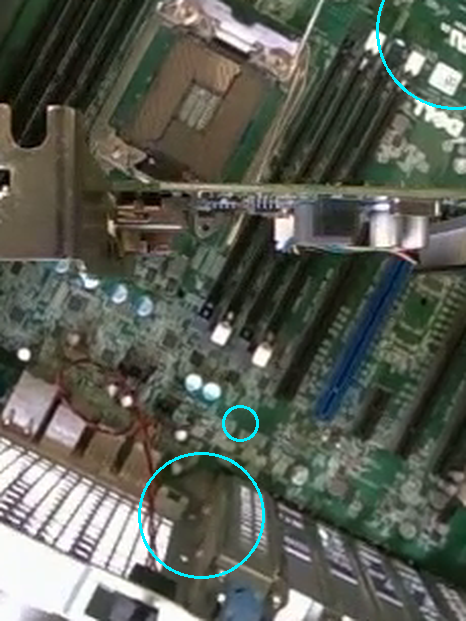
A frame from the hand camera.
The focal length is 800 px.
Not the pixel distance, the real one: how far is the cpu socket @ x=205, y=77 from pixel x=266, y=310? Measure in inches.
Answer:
Looks like 4.3 in.
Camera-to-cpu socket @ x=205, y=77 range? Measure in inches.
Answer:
It's roughly 14.3 in from the lens.
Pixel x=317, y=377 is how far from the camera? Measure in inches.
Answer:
Depth: 14.6 in.
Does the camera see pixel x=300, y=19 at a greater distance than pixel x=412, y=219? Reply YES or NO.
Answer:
YES
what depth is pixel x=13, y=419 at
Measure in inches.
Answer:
13.6 in from the camera.
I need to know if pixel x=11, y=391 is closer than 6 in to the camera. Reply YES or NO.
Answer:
NO
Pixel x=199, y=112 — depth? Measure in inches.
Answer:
It's about 14.3 in away.
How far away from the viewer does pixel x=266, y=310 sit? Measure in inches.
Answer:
Maybe 14.4 in.
